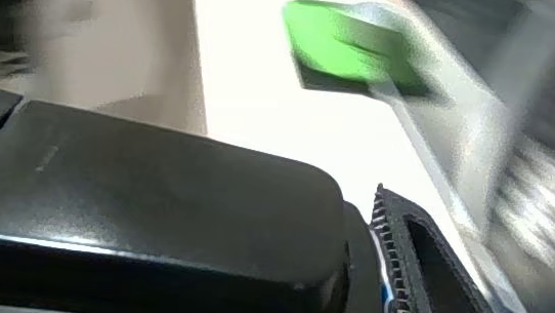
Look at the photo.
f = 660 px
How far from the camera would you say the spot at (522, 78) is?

Approximately 543 mm

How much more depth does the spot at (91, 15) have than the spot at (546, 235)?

Approximately 939 mm

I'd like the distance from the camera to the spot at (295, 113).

Approximately 856 mm

